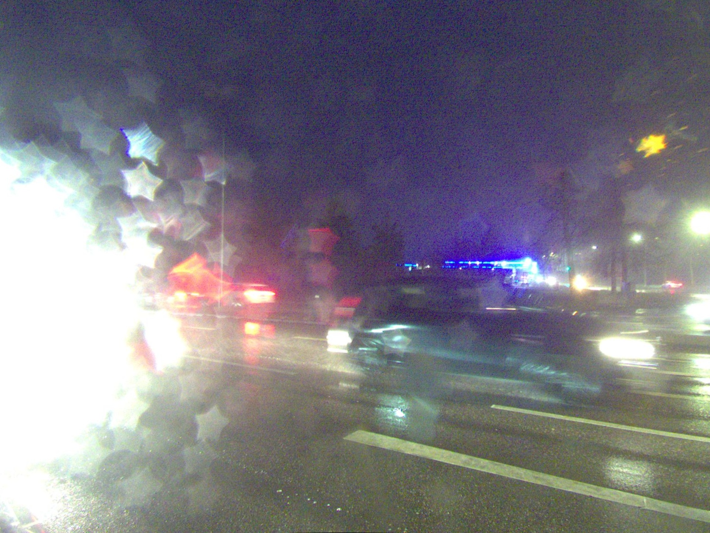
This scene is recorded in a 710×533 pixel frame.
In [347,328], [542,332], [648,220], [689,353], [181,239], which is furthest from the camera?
[181,239]

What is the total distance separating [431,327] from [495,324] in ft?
2.68

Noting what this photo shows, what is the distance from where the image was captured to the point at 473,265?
29.2 meters

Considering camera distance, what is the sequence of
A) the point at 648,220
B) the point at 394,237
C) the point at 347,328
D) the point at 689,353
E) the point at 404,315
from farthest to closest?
the point at 394,237 > the point at 648,220 > the point at 689,353 > the point at 347,328 > the point at 404,315

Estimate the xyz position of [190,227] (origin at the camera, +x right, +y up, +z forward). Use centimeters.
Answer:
(-1937, 446, 5162)

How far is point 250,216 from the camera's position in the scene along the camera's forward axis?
49.9 m

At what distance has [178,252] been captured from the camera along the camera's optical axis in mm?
53510

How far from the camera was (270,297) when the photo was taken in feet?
74.2

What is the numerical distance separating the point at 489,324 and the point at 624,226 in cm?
3619

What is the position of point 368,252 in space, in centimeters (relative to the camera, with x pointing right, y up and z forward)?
(112, 111, 3693)

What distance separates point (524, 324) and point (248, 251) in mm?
48548

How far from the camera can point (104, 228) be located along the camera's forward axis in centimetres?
6155

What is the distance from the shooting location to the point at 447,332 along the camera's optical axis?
5.67 metres

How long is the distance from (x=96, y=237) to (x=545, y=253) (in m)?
52.6

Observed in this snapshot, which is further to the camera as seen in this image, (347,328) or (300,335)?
(300,335)

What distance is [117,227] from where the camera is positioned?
62843 millimetres

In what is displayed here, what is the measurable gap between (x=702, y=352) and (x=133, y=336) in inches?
1772

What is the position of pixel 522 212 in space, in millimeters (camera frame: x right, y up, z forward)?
(12356, 3887, 32877)

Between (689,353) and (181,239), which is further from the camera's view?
(181,239)

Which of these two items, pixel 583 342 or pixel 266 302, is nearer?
pixel 583 342

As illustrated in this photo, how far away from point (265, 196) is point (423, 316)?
46.8 m

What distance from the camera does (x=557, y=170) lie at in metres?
30.3

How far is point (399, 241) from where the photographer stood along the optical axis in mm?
41850
